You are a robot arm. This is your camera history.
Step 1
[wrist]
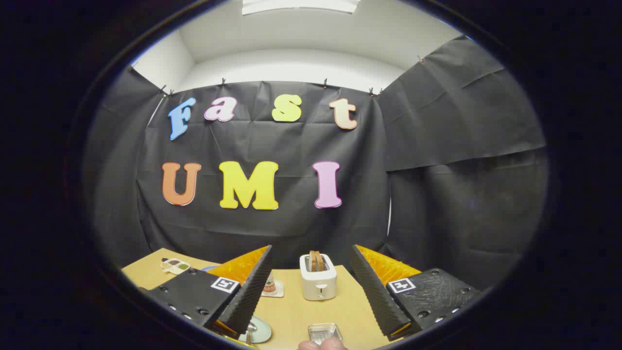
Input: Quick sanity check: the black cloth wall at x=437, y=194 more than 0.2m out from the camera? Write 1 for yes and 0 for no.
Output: 1
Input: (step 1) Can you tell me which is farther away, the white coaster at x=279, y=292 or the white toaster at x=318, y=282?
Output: The white coaster.
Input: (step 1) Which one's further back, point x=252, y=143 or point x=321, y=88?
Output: Point x=321, y=88.
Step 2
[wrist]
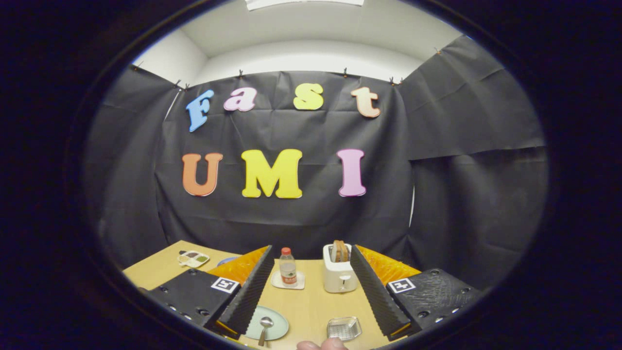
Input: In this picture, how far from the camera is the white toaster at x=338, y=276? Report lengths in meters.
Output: 0.396m.
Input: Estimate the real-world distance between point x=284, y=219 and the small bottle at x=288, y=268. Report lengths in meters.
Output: 0.401m.
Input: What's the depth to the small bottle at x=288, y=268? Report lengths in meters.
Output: 0.438m.
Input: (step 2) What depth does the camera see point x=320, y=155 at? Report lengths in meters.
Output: 0.880m.
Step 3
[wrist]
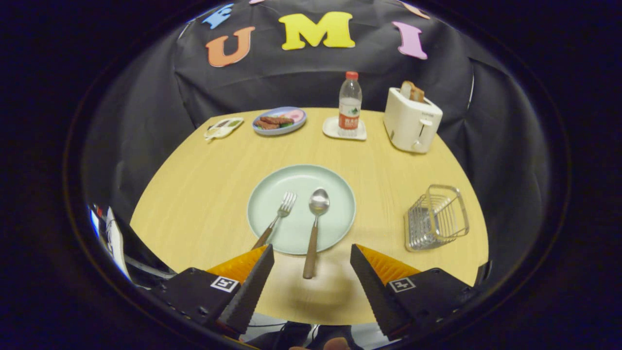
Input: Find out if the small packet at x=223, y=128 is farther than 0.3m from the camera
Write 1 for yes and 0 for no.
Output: 1
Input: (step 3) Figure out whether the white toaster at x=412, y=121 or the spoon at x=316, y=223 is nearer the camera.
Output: The spoon.
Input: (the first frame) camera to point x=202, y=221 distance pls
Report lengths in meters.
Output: 0.698m.
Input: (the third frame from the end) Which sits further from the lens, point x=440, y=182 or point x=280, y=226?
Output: Point x=280, y=226.
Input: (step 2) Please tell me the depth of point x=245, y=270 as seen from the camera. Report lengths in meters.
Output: 0.087m.
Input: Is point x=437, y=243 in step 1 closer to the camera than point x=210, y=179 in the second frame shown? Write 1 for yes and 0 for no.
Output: 1
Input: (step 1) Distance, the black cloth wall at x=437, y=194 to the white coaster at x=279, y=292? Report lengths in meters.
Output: 0.820m.
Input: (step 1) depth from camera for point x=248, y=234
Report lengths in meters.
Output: 0.755m.
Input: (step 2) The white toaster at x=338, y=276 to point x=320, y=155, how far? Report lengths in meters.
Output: 0.698m.
